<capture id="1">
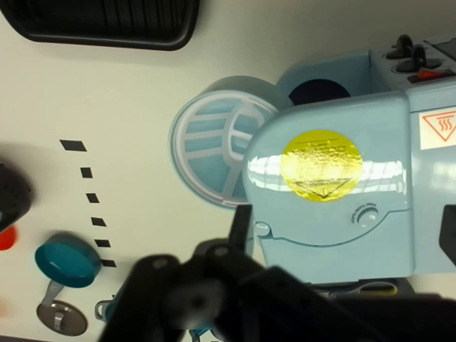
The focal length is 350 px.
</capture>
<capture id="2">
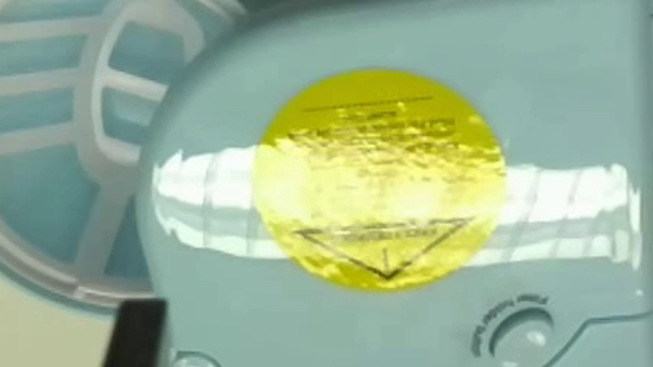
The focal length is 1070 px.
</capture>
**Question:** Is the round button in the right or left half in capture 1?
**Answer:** right

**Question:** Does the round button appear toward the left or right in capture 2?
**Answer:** right

